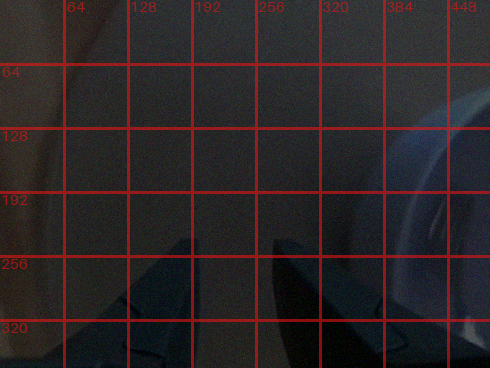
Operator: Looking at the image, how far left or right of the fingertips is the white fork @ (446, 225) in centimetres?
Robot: About 12.2 centimeters to the right, I think.
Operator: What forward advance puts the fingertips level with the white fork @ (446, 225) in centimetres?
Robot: About 12.8 centimeters, forward only.
